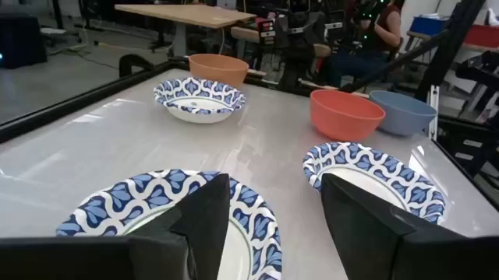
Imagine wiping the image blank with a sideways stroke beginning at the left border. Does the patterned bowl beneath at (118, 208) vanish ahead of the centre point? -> Yes.
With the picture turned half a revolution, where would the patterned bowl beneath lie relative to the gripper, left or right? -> Right.
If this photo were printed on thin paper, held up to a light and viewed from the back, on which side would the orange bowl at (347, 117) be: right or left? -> Left.
